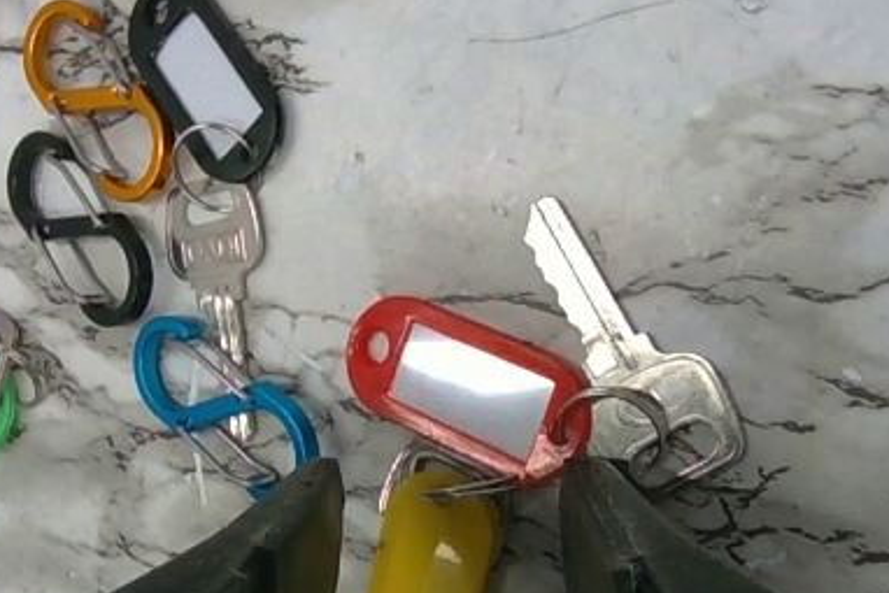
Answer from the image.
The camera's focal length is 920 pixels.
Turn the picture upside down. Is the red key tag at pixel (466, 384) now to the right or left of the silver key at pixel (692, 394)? right
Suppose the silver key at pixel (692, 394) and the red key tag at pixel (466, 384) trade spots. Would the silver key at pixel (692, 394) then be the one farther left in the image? yes
